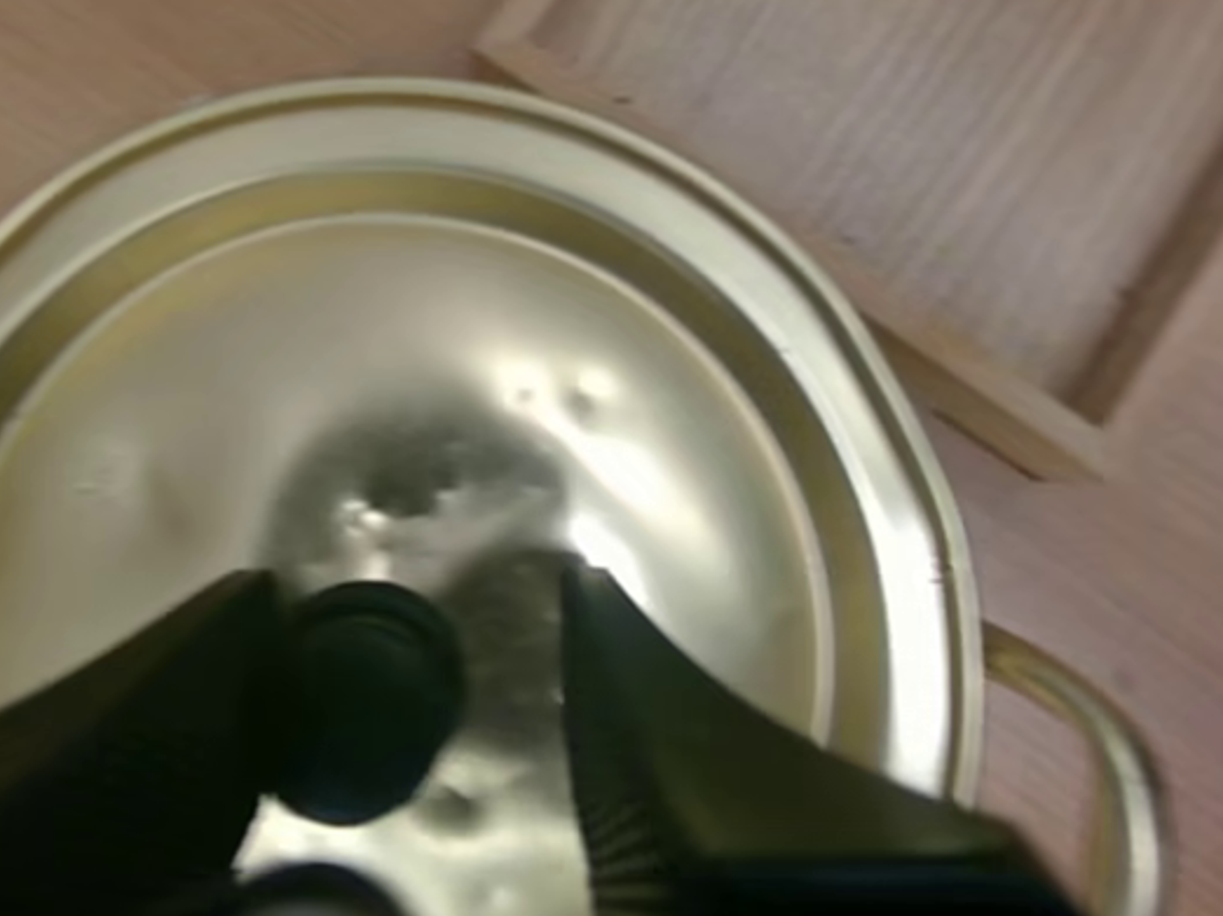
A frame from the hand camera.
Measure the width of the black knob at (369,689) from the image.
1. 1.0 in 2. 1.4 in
1
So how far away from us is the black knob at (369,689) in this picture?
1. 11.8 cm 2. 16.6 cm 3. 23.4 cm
1
